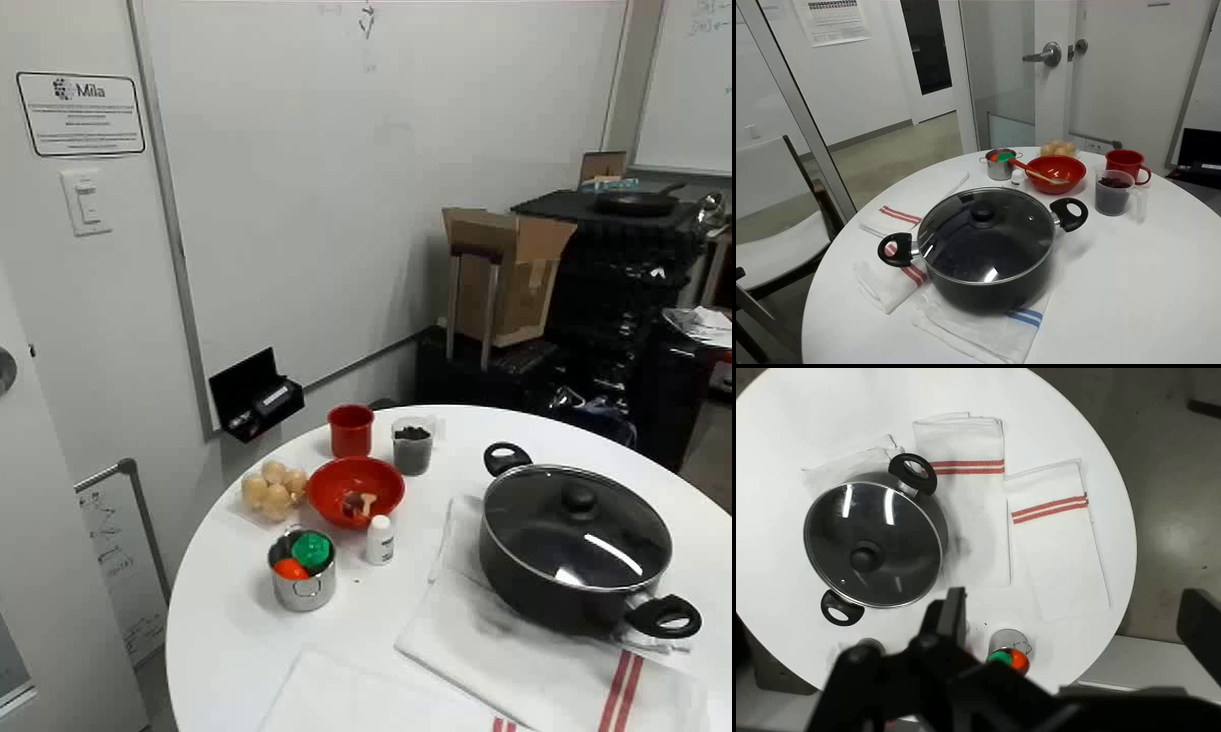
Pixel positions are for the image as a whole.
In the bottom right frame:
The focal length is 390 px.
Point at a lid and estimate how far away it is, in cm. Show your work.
Position in the image: (890, 529)
Endpoints: (826, 492), (920, 598)
Size in pixels = sqrt((920 - 826)**2 + (598 - 492)**2) = 142 px
Real size ~ 24.1 cm
Distance from the camera = focal length * real size / size in pixels = 390 * 24.1 / 142 = 66.2 cm
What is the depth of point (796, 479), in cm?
74.5
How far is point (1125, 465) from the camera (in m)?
1.486
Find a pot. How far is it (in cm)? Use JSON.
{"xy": [936, 516], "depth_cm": 68.6}
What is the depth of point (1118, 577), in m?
0.796
